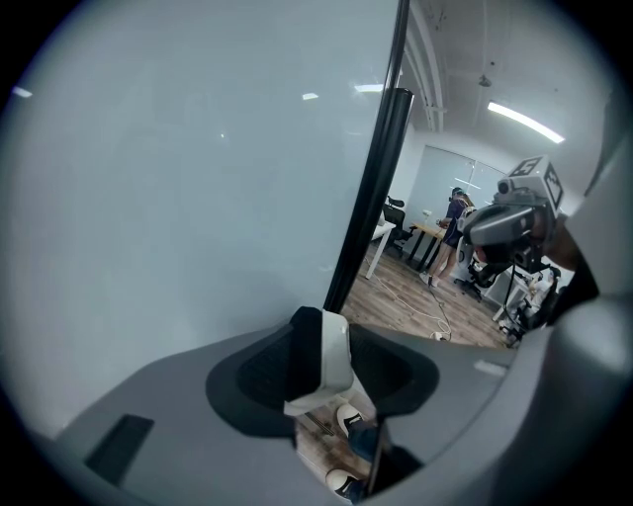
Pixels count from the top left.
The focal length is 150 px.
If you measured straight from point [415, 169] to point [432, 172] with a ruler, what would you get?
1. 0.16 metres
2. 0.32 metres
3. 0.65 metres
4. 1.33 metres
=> 2
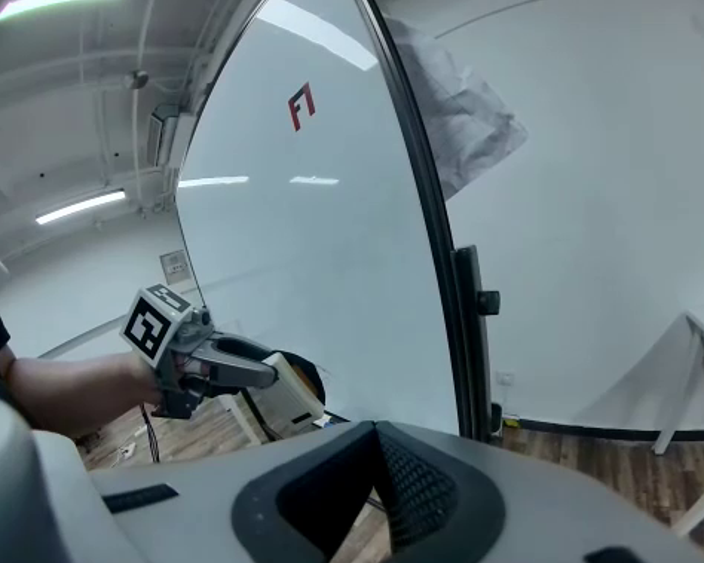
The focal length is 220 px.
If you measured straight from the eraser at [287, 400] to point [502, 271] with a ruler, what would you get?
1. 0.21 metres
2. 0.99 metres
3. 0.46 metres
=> 2
